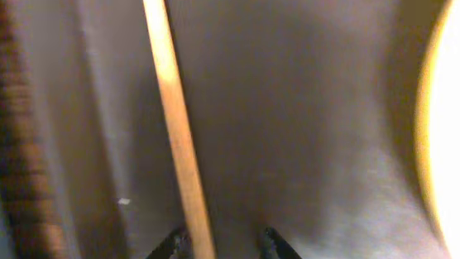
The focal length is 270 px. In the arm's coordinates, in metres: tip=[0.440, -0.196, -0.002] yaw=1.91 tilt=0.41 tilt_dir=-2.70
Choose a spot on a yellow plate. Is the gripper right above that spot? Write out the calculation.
Yellow plate: pixel (448, 127)
Where the gripper would land: (217, 243)
Error right in the picture ≈ 0.072 m
Error up in the picture ≈ 0.041 m
Picture right, in the arm's axes = (cos(yaw), sin(yaw)) = (cos(1.91), sin(1.91)) = (-0.333, 0.943)
Picture up, in the arm's axes = (-sin(yaw), cos(yaw)) = (-0.943, -0.333)
Move = error right × picture right + error up × picture up = 0.072 × (-0.333, 0.943) + 0.041 × (-0.943, -0.333) = (-0.063, 0.054) m
Goal = tip + move = (0.440, -0.196) + (-0.063, 0.054) = (0.377, -0.142) m
Length of the move = √((-0.063)² + 0.054²) = 0.083 m
Lined up (within 0.02 m)? 0.083 ≥ 0.02, so no
